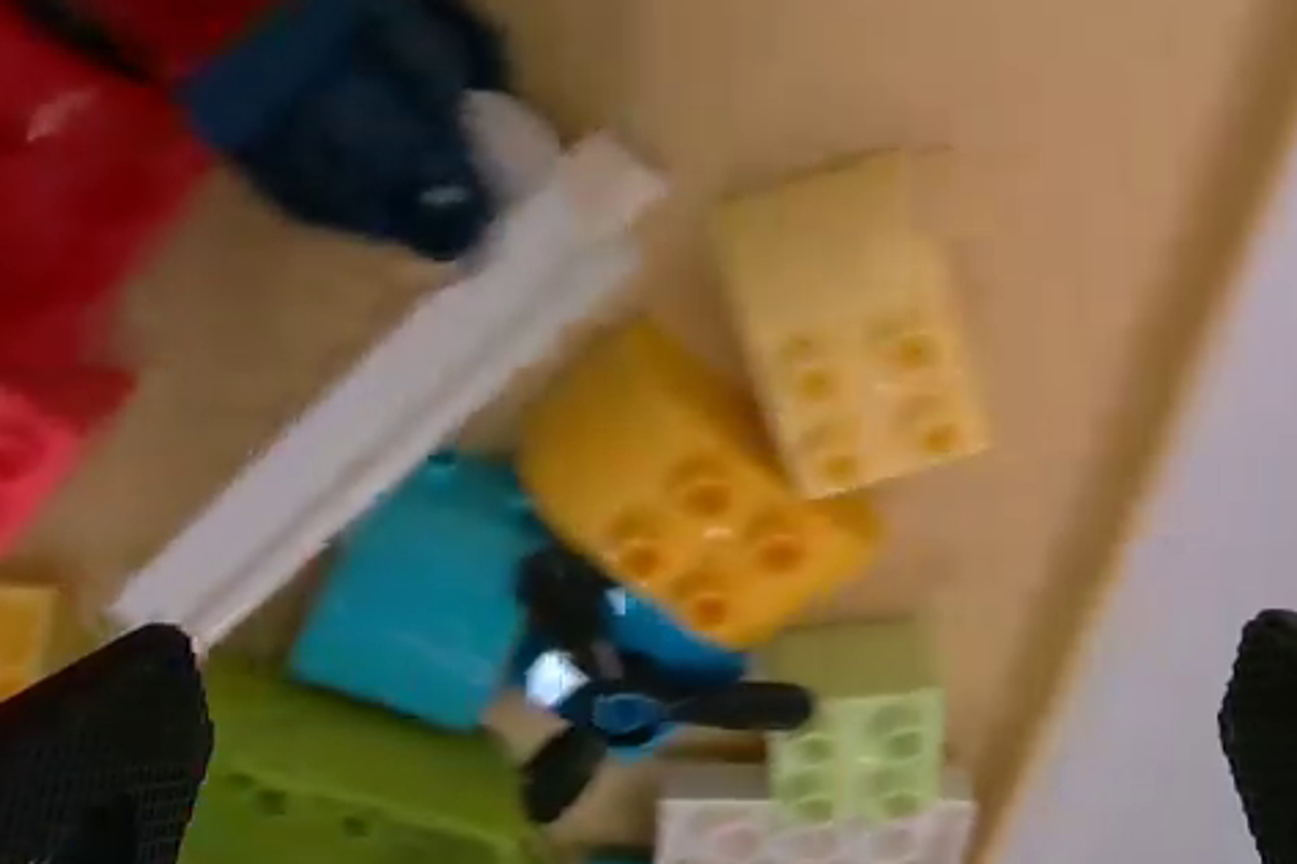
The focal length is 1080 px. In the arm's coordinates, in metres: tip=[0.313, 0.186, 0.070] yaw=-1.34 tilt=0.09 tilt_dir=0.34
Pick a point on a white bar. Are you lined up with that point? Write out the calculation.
White bar: at (388, 393)
Spot straight below the gripper: (722, 331)
Gap right in the picture ≈ -0.045 m
Gap up in the picture ≈ 0.001 m
Picture right, in the arm's axes = (cos(yaw), sin(yaw)) = (cos(-1.34), sin(-1.34)) = (0.229, -0.973)
Picture up, in the arm's axes = (-sin(yaw), cos(yaw)) = (0.973, 0.229)
Move = gap right × picture right + gap up × picture up = -0.045 × (0.229, -0.973) + 0.001 × (0.973, 0.229) = (-0.009, 0.044) m
Goal = tip + move = (0.313, 0.186) + (-0.009, 0.044) = (0.304, 0.230) m
Distance to move = √((-0.009)² + 0.044²) = 0.045 m
Lined up (within 0.02 m)? 0.045 ≥ 0.02, so no
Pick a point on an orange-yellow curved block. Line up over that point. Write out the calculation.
Orange-yellow curved block: at (689, 484)
Spot straight below the gripper: (722, 331)
Gap right in the picture ≈ -0.005 m
Gap up in the picture ≈ -0.026 m
Picture right, in the arm's axes = (cos(yaw), sin(yaw)) = (cos(-1.34), sin(-1.34)) = (0.229, -0.973)
Picture up, in the arm's axes = (-sin(yaw), cos(yaw)) = (0.973, 0.229)
Move = gap right × picture right + gap up × picture up = -0.005 × (0.229, -0.973) + (-0.026) × (0.973, 0.229) = (-0.026, -0.001) m
Goal = tip + move = (0.313, 0.186) + (-0.026, -0.001) = (0.287, 0.185) m
Distance to move = √((-0.026)² + (-0.001)²) = 0.026 m
Lined up to begin with (within 0.02 m)? 0.026 ≥ 0.02, so no
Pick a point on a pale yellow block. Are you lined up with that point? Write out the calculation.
Pale yellow block: at (856, 322)
Spot straight below the gripper: (722, 331)
Gap right in the picture ≈ 0.021 m
Gap up in the picture ≈ 0.002 m
Picture right, in the arm's axes = (cos(yaw), sin(yaw)) = (cos(-1.34), sin(-1.34)) = (0.229, -0.973)
Picture up, in the arm's axes = (-sin(yaw), cos(yaw)) = (0.973, 0.229)
Move = gap right × picture right + gap up × picture up = 0.021 × (0.229, -0.973) + 0.002 × (0.973, 0.229) = (0.007, -0.020) m
Goal = tip + move = (0.313, 0.186) + (0.007, -0.020) = (0.320, 0.166) m
Distance to move = √(0.007² + (-0.020)²) = 0.021 m
Lined up (within 0.02 m)? 0.021 ≥ 0.02, so no
